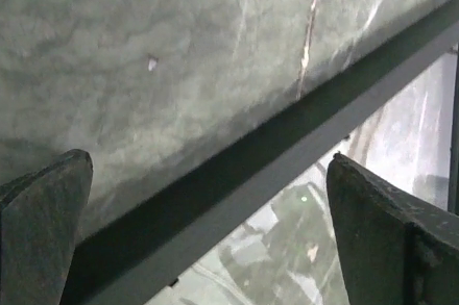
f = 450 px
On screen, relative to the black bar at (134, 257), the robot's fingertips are higher.
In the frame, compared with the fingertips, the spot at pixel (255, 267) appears lower.
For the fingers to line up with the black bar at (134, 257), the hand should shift 2.4 centimeters to the left.
